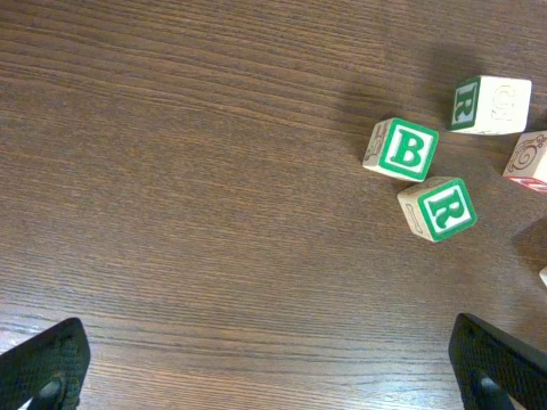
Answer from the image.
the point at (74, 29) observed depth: 9in
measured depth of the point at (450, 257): 10in
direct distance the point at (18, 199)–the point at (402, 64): 10in
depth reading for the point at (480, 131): 9in
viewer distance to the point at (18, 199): 9in
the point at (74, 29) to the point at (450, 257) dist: 11in
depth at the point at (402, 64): 9in
